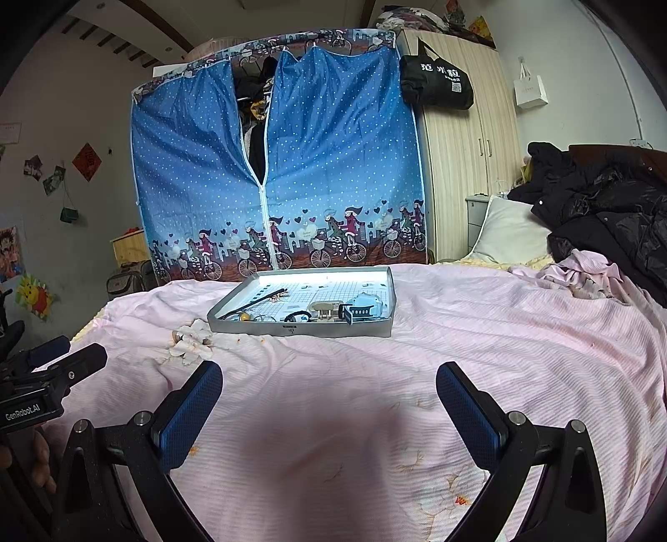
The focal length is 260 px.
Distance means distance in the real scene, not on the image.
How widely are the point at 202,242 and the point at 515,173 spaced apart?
5.962 ft

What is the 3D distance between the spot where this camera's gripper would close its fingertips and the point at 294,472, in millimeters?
140

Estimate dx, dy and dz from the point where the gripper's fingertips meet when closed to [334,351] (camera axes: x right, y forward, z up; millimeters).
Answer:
(6, 239, -52)

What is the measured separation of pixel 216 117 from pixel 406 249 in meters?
1.177

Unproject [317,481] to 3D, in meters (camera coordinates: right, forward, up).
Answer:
(-0.010, 0.174, -0.163)

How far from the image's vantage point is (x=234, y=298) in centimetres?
57.0

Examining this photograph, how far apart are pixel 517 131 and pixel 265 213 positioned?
158.0 centimetres

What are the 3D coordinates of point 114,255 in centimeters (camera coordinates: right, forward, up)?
(-156.5, 136.9, 25.7)

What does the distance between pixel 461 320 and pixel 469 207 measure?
42.65 inches

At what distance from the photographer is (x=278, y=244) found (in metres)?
1.185

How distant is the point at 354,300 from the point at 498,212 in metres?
0.767

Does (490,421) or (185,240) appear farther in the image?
(185,240)

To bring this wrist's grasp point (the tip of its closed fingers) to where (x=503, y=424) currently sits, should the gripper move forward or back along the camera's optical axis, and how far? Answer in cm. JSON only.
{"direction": "back", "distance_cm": 7.1}

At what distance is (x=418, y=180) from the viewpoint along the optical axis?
1.147 meters

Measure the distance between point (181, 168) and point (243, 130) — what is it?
37.2 cm

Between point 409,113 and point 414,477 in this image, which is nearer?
point 414,477

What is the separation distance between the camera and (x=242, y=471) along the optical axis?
180mm

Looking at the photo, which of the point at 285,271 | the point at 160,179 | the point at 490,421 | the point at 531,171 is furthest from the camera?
the point at 160,179

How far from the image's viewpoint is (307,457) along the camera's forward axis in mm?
201

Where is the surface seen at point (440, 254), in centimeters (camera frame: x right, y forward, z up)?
(61.2, 131.1, 20.1)

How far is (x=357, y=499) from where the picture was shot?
0.153m

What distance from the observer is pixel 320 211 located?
1132 millimetres

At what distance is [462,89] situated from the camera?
0.815 meters

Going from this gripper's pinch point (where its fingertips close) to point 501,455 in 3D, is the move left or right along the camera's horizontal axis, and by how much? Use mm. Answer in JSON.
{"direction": "right", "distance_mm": 49}

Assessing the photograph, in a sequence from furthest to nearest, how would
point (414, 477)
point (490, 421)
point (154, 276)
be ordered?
point (154, 276) > point (414, 477) > point (490, 421)

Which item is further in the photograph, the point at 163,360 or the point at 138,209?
the point at 138,209

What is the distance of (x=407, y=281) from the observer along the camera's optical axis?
23.44 inches
